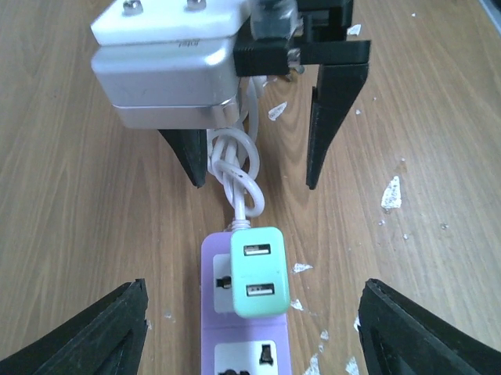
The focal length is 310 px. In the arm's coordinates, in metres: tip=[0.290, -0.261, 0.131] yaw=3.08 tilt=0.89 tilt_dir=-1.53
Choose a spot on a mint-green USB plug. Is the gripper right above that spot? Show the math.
Mint-green USB plug: pixel (260, 279)
Spot straight below the gripper: (264, 309)
Offset right in the picture ~ -0.001 m
Offset up in the picture ~ 0.013 m
Picture right, in the arm's axes = (cos(yaw), sin(yaw)) = (cos(3.08), sin(3.08)) = (-0.998, 0.062)
Picture up, in the arm's axes = (-sin(yaw), cos(yaw)) = (-0.062, -0.998)
Move = offset right * picture right + offset up * picture up = -0.001 * (-0.998, 0.062) + 0.013 * (-0.062, -0.998) = (0.000, -0.013) m
Target = tip + move = (0.290, -0.261) + (0.000, -0.013) = (0.290, -0.274) m
Length of the move = sqrt(0.000**2 + (-0.013)**2) = 0.013 m
Lined up (within 0.02 m)? 0.013 < 0.02, so yes
